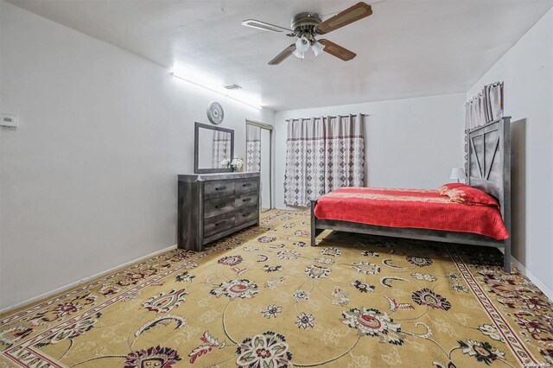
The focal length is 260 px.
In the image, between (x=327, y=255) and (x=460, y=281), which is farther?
(x=327, y=255)

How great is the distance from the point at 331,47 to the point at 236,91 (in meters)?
2.63

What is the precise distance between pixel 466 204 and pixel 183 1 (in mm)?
3441

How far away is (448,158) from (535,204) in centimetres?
283

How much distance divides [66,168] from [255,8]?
2257mm

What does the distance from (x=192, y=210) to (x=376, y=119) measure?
4.29m

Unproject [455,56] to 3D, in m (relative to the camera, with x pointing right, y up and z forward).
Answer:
(2.25, 1.60, 3.27)

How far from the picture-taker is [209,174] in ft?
12.6

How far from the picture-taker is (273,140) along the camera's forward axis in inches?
263

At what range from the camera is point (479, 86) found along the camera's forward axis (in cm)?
411

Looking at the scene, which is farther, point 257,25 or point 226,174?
point 226,174

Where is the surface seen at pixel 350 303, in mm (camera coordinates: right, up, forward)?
(599, -971, 2117)

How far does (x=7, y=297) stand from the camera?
2.10 meters

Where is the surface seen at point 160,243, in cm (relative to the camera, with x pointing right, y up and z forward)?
(-154, -78, 346)

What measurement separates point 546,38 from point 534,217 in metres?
1.64

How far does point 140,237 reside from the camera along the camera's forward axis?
320 centimetres

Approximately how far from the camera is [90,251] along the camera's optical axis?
2662 mm

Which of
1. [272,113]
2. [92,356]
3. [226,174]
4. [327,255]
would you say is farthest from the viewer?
[272,113]

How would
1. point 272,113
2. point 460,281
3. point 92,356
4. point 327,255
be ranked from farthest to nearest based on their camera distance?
point 272,113, point 327,255, point 460,281, point 92,356

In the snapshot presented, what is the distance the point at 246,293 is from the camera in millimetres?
2307

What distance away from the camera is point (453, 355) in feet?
5.04

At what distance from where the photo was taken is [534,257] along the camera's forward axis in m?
2.49

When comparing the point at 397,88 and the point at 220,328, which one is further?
the point at 397,88
